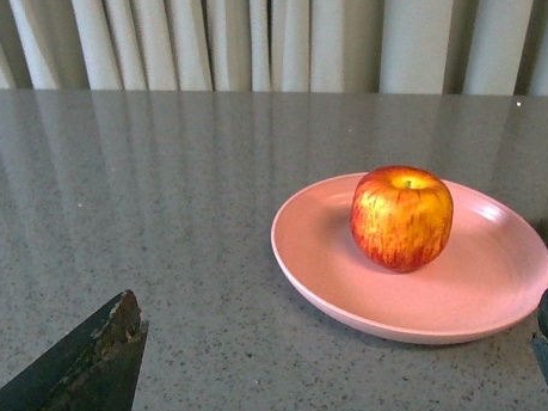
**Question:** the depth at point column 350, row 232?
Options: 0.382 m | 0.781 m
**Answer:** 0.382 m

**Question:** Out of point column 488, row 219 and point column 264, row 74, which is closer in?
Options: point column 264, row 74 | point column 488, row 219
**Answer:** point column 488, row 219

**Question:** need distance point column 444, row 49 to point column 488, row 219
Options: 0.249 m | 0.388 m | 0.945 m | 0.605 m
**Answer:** 0.388 m

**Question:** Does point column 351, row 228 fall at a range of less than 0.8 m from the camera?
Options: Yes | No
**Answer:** Yes

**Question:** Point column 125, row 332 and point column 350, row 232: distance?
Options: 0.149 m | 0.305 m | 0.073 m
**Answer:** 0.305 m

